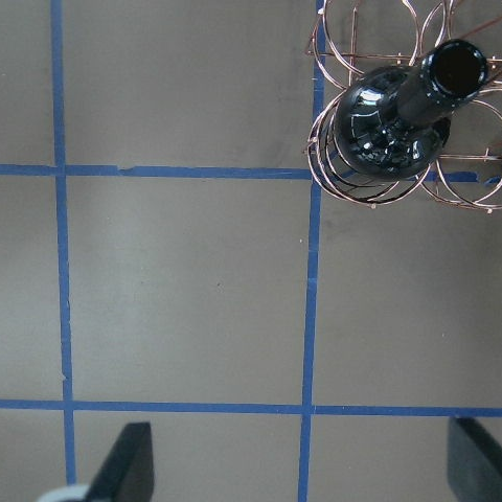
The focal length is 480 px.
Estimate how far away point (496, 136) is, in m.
0.454
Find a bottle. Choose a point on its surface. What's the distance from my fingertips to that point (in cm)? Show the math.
Where the fingertips would meet: at (297, 429), depth ≈ 16.0 cm
Bottle: at (391, 122), depth ≈ 27.3 cm
Ahead = object depth − fingertip depth = 27.3 − 16.0 = 11.3 cm
Right of the fingertips ≈ 6.1 cm
Down from the fingertips ≈ -13.1 cm
Total distance = √(ahead² + right² + down²) = √(11.3² + 6.1² + (-13.1)²) = 18.3 cm
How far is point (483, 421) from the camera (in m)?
0.498
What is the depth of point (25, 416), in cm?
49.7
